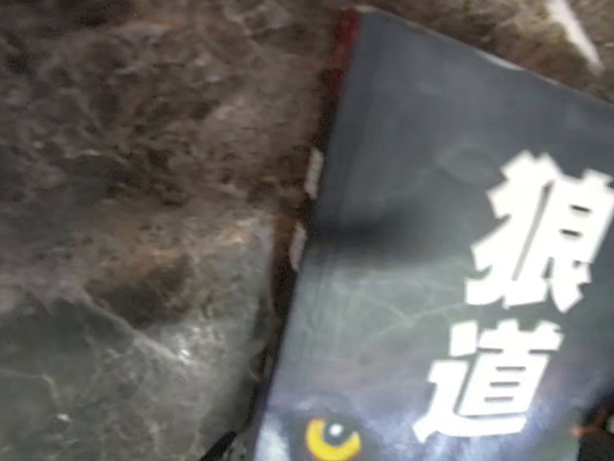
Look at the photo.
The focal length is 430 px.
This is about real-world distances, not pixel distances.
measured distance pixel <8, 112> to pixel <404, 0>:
8.8cm
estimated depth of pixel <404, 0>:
10.5cm
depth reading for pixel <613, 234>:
12.0cm
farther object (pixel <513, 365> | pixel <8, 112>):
Pixel <513, 365>
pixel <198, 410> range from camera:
13.6cm
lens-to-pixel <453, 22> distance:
10.9cm
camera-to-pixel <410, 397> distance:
13.0cm
